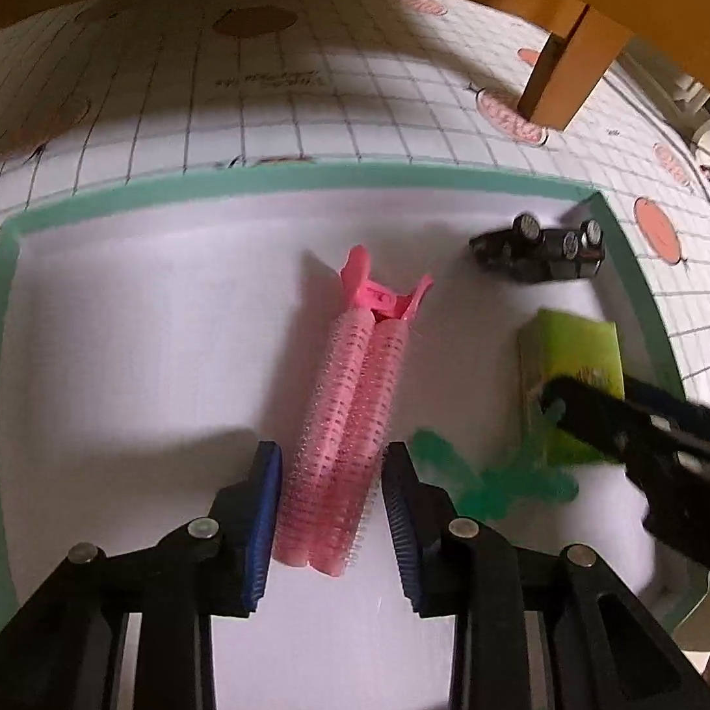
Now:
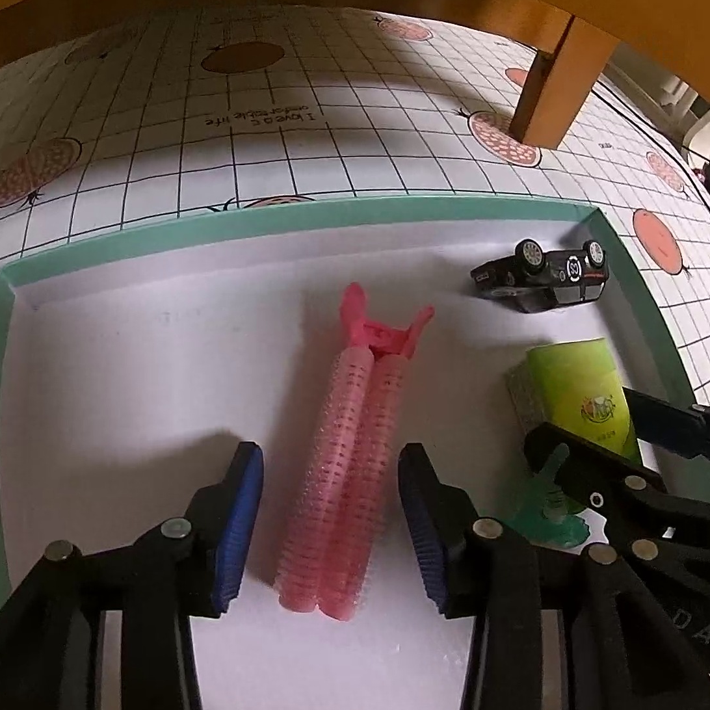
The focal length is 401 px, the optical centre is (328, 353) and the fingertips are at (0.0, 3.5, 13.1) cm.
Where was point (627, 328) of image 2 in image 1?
[620, 309]
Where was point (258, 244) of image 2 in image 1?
[262, 201]
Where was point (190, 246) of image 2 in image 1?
[194, 201]
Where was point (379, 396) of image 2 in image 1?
[378, 358]
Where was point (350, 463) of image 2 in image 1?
[347, 421]
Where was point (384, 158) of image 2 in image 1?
[391, 126]
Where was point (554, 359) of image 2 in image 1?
[551, 334]
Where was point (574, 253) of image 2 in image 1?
[572, 231]
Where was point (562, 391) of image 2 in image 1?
[557, 362]
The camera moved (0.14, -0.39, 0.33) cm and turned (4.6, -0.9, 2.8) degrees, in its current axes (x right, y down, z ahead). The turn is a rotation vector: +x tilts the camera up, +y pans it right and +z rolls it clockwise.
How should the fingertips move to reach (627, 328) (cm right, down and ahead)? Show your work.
Match in image 1: (620, 309)
Lens distortion: too large to triangulate
Estimated depth ≈ 16.9 cm
Right of the camera ≈ 15.9 cm
Down from the camera ≈ -1.3 cm
Offset = (right, down, depth) - fingertips = (15.9, -1.3, 16.9) - (0.0, 3.5, 13.1) = (15.9, -4.8, 3.8) cm
Between the fingers? no
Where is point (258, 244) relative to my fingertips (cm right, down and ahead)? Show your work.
Match in image 1: (262, 201)
Lens distortion: small
With the camera's turn undone = (262, 201) rotated by (-4.6, 0.9, -2.8) degrees = (264, 240)
Disparity in x = 264 - 258 = 6 px, too small to triangulate
Estimated depth ≈ 15.4 cm
Right of the camera ≈ -2.8 cm
Down from the camera ≈ -4.4 cm
Offset = (right, down, depth) - fingertips = (-2.8, -4.4, 15.4) - (0.0, 3.5, 13.1) = (-2.8, -7.9, 2.3) cm
Between the fingers? no
